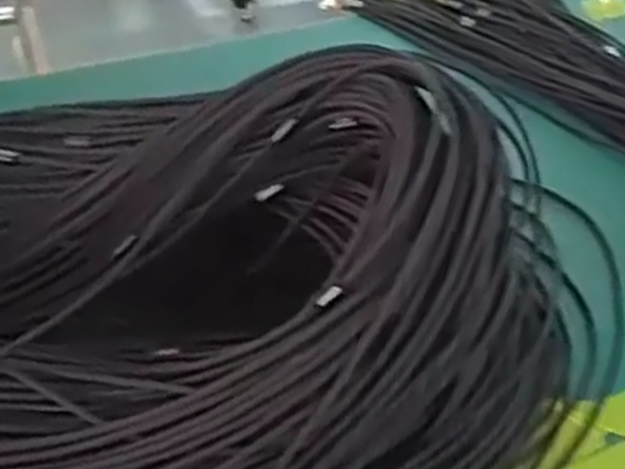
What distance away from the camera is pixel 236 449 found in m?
0.423

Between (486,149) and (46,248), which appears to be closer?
(486,149)

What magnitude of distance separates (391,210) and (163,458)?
15.6 centimetres

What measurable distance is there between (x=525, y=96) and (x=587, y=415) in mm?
331

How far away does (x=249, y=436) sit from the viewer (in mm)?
424

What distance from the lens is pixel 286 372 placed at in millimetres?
431

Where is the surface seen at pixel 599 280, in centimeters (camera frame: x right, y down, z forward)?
(20.2, 3.3, 62.4)

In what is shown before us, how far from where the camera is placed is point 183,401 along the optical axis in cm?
43.3

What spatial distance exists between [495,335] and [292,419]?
0.166 m

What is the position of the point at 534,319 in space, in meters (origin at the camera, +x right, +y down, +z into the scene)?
(0.139, 0.053, 0.559)

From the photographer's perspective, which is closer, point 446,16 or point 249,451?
point 249,451

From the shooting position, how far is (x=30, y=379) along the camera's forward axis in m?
0.462

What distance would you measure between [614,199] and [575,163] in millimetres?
45

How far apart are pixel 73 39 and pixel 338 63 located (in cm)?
247.9

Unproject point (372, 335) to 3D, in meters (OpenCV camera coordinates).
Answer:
(0.029, 0.047, 0.422)

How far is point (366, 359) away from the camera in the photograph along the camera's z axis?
42.2cm

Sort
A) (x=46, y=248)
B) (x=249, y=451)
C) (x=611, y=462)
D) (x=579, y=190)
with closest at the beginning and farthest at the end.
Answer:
(x=249, y=451), (x=611, y=462), (x=46, y=248), (x=579, y=190)

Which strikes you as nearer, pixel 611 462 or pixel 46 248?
pixel 611 462

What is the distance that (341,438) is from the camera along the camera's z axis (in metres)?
0.434

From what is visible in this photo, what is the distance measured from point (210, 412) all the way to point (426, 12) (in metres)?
0.591

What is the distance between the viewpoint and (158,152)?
1.808ft

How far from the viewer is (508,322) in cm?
54.2

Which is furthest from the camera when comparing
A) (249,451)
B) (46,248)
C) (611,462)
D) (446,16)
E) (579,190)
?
(446,16)
